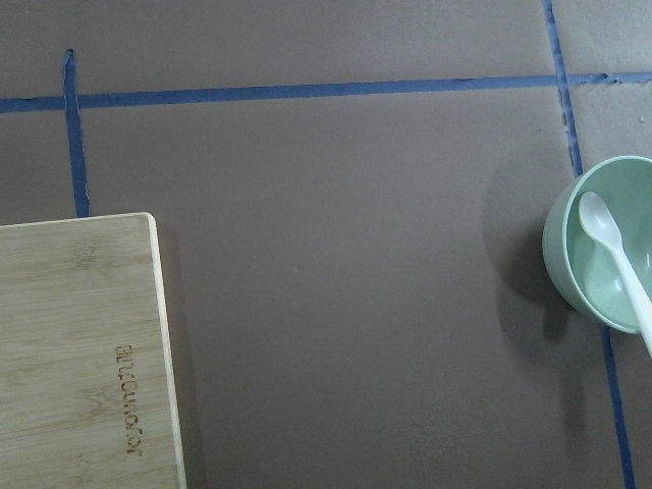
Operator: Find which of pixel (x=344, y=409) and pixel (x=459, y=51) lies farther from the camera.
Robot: Pixel (x=459, y=51) is further away.
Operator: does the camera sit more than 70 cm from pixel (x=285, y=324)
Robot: No
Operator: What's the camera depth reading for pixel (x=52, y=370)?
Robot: Looks like 29.4 cm.
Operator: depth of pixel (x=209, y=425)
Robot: The camera is 32.6 cm from pixel (x=209, y=425).
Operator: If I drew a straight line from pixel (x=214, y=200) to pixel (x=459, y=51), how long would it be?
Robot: About 24.2 cm, straight-line.
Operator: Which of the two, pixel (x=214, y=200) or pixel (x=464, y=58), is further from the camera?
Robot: Pixel (x=464, y=58) is the farther one.
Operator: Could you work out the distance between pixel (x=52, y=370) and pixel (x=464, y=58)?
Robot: roughly 38.7 cm
